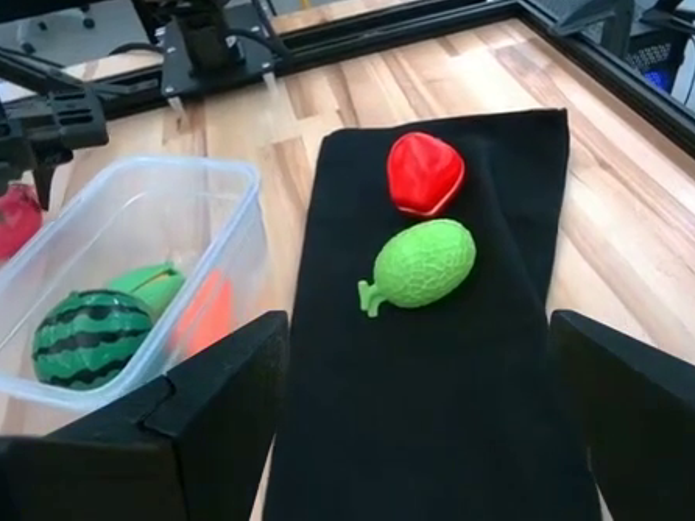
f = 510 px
Input: Would taping a card over the left half of the image leave the dark striped green melon mostly uncovered?
Output: No.
Input: Reading the image line by line, starting at the top like a page of text, which of the dark striped green melon or the red strawberry-like fruit located at x=426, y=169 comes earlier?
Output: The red strawberry-like fruit.
Input: Is the dark striped green melon's pixel column index in the image lower than the red strawberry-like fruit located at x=426, y=169's?
Output: Yes.
Input: Sliding a ruler held flat across the picture from its bottom edge upward, which of the red strawberry-like fruit located at x=426, y=169 or the dark striped green melon does the ruler reach first?
Output: The dark striped green melon.
